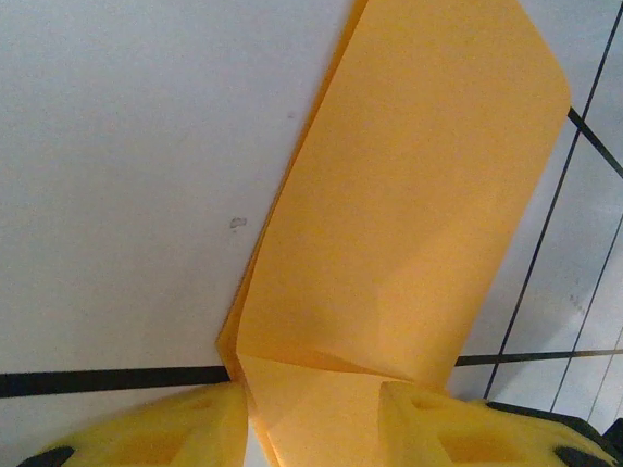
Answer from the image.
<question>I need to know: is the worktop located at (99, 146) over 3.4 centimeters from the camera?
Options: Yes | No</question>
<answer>Yes</answer>
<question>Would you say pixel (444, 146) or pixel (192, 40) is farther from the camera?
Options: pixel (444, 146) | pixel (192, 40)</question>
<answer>pixel (444, 146)</answer>
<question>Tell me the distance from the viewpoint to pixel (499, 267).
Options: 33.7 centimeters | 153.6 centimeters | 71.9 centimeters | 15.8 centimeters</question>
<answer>15.8 centimeters</answer>
